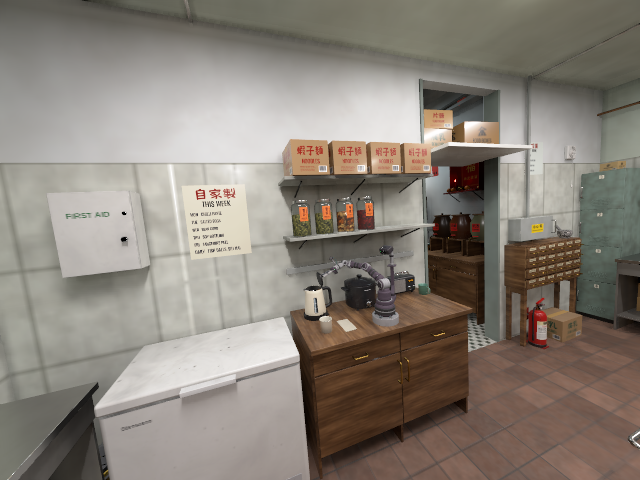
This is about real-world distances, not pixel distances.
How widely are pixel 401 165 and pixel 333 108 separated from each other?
2.313ft

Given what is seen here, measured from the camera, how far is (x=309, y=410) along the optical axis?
1.475 meters

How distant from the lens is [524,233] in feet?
8.051

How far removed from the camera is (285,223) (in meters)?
1.756

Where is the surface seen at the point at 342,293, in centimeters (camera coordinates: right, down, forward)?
(19.2, 45.8, 195.3)

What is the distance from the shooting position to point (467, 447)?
149.9 centimetres

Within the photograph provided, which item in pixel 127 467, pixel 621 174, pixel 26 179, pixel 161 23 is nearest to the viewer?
pixel 127 467

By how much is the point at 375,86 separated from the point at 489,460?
2.761 metres

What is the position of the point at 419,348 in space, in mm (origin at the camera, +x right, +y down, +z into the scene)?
(664, 724, 1524)

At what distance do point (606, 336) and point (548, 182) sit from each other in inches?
72.50

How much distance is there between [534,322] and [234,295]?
306.9 cm

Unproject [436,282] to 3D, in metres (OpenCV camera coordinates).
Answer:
(1.825, 0.666, 3.578)

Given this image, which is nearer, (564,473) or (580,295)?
(564,473)

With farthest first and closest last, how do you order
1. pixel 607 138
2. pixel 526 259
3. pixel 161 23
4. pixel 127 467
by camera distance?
1. pixel 607 138
2. pixel 526 259
3. pixel 161 23
4. pixel 127 467

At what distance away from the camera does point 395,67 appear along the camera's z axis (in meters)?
1.961

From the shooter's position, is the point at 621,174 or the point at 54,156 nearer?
the point at 54,156

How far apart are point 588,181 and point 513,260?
1592 millimetres

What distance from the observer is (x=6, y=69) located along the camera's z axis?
4.015ft

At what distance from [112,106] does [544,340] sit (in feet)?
13.876

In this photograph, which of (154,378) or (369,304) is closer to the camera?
(154,378)

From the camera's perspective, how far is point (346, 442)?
1.395 meters

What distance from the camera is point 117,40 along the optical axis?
4.466 ft

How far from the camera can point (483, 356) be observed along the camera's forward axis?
7.822ft
